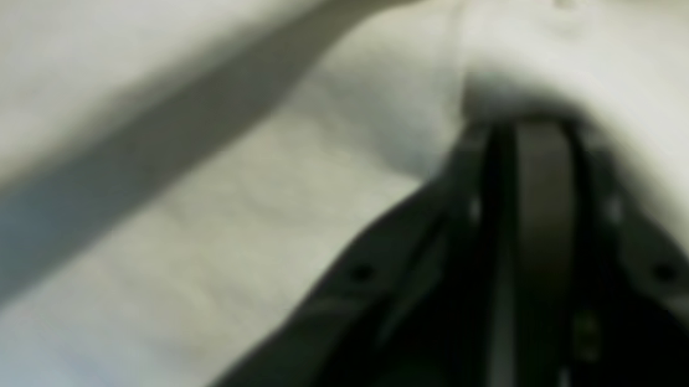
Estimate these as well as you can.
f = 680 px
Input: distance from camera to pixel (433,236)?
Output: Roughly 93 millimetres from the viewpoint.
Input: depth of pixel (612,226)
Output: I'd say 85 millimetres.
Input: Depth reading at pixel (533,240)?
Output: About 90 millimetres from the camera.
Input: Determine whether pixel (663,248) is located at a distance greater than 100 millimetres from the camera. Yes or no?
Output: no
